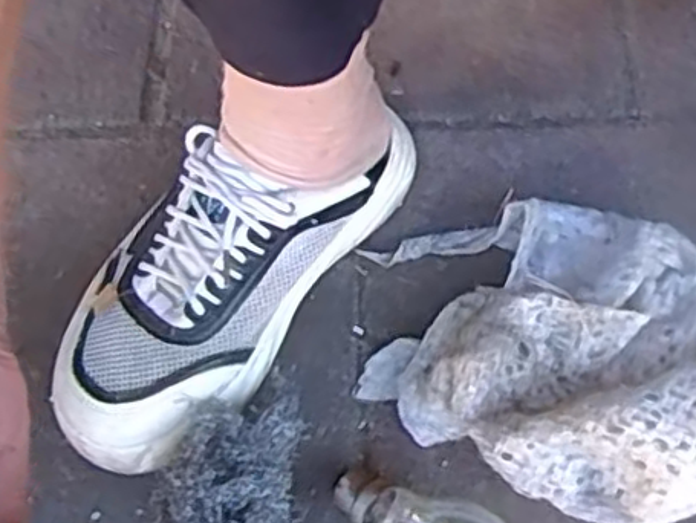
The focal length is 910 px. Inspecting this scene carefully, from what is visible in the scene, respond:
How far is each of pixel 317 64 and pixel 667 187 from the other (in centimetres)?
29.8

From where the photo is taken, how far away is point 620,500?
17.31 inches

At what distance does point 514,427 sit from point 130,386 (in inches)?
7.23

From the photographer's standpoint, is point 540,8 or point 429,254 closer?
point 429,254

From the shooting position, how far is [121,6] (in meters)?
0.625

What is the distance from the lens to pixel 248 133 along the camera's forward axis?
42.7 cm

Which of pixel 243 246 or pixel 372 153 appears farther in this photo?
pixel 372 153

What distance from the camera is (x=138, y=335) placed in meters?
0.449

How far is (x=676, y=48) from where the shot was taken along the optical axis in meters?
0.579

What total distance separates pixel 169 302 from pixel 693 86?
0.345m

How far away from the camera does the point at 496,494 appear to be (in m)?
0.456

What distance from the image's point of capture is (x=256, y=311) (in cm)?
45.4

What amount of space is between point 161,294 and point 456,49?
263mm

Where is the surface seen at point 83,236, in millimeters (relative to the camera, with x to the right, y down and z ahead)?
(-155, -14, 543)

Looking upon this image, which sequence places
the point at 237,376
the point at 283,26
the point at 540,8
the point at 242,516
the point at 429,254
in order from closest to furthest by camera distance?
the point at 283,26 → the point at 242,516 → the point at 237,376 → the point at 429,254 → the point at 540,8

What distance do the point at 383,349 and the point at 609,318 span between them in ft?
0.397

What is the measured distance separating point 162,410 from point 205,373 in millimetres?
27

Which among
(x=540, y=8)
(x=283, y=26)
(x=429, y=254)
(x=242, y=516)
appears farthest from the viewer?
(x=540, y=8)

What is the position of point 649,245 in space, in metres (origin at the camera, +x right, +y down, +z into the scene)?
(0.155, -0.008, 0.467)

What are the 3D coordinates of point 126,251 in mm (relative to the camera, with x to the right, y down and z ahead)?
(-116, -5, 485)

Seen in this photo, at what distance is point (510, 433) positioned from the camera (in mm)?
421

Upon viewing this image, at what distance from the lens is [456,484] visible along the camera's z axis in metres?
0.460

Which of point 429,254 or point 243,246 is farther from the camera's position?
point 429,254
